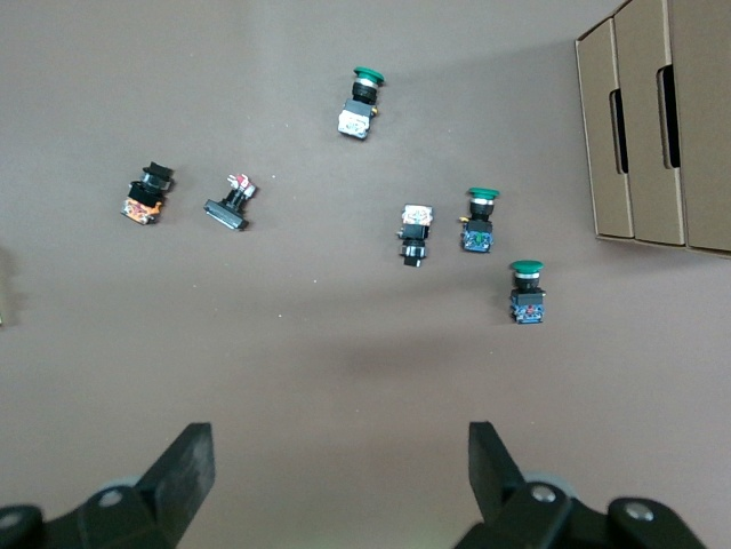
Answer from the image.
Check whether the distance from the camera to the spot at (567, 444) exceeds 30 centimeters. Answer in JSON.
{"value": true}
What's the range from the camera to the spot at (109, 325) in cm? Answer in JSON.
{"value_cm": 60.7}
What's the length of the vector from the spot at (171, 382) to the spot at (488, 174) in cm? Answer in JSON.
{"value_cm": 51.5}
How far does the spot at (442, 71) sit from the spot at (446, 77) in cm? Answer in JSON.
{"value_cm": 0.8}
Is the spot at (442, 71) less than 120 centimeters out from the lens? Answer in JSON.
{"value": true}
Along the viewing direction, how far away is the spot at (488, 174) in cm? Answer in JSON.
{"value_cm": 56.4}
How far away does the spot at (446, 77) sit from the point where this was shot in cm? Answer in JSON.
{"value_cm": 54.6}
In this image, which is closer: the spot at (409, 17) or the spot at (171, 382)? Answer in JSON.
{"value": "spot at (409, 17)"}
